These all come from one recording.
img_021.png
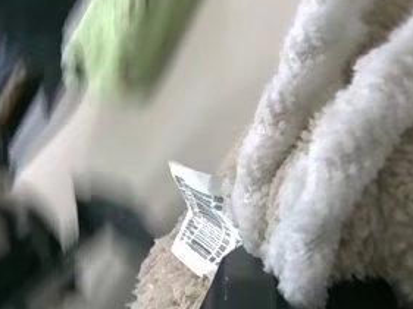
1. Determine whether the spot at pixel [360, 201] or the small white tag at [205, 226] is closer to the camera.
The spot at pixel [360, 201]
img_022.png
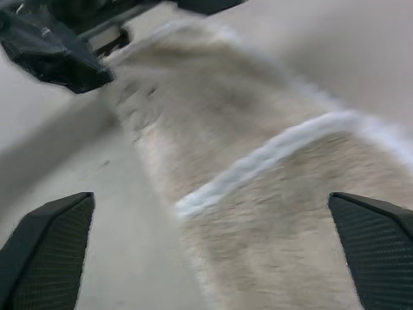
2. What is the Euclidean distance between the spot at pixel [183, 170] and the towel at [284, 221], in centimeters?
Around 6.5 cm
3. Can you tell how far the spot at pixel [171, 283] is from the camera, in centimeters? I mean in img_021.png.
Around 12.0 cm
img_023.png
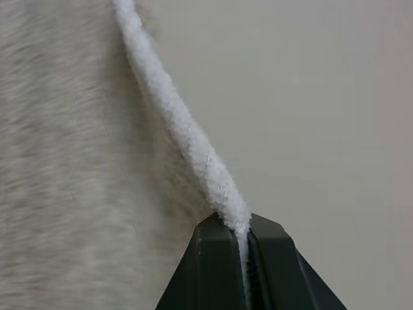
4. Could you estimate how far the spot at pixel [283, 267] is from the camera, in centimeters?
Around 6.9 cm
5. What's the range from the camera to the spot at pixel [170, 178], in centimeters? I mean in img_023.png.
Around 10.0 cm
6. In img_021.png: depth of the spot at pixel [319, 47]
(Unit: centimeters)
Around 7.4 cm
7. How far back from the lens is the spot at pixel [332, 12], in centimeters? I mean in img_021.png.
Around 7.5 cm
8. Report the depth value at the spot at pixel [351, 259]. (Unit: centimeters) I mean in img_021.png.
Around 6.8 cm
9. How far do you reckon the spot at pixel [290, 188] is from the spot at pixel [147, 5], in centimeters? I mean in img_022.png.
Around 13.0 cm
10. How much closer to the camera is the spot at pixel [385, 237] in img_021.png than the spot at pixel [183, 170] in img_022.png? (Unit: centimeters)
12.9 cm
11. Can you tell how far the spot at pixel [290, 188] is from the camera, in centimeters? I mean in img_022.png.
Around 16.6 cm
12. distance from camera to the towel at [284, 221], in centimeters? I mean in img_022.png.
Around 15.9 cm
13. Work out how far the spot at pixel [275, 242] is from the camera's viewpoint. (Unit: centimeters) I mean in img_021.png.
Around 6.9 cm
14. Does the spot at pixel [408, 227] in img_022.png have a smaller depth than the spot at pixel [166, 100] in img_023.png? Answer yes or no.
Yes
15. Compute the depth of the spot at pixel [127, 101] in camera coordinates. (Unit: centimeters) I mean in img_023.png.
Around 10.7 cm
